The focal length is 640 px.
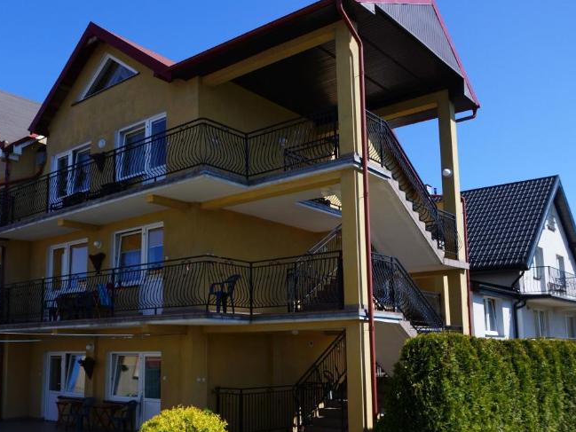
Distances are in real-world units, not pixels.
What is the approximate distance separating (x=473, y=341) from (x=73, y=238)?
11884 millimetres

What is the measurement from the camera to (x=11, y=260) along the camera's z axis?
1940 centimetres

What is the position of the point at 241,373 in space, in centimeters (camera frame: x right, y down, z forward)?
(-112, 382, 1528)

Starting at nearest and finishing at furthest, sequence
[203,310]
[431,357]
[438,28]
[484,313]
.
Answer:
[431,357], [203,310], [438,28], [484,313]

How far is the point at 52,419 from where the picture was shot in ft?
59.2

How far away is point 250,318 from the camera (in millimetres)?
13568

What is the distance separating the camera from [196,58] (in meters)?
14.9

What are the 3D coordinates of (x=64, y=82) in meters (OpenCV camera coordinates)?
(-6.78, -4.07, 19.07)

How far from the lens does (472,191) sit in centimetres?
3145

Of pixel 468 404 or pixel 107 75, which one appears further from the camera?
pixel 107 75

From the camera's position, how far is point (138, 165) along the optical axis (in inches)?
652

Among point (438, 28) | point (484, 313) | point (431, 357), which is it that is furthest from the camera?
point (484, 313)

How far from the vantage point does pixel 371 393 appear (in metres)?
12.0

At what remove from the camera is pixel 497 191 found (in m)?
30.7

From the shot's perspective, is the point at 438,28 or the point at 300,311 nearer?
the point at 300,311

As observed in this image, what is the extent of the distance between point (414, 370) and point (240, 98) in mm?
8899

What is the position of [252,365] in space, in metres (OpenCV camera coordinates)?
(-0.88, 3.70, 15.63)

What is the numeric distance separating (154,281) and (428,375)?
7.41 meters

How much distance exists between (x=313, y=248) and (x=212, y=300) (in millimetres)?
2656

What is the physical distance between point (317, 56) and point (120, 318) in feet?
25.0

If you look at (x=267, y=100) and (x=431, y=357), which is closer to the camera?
(x=431, y=357)

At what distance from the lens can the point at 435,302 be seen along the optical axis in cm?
1751

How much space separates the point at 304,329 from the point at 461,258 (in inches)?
230
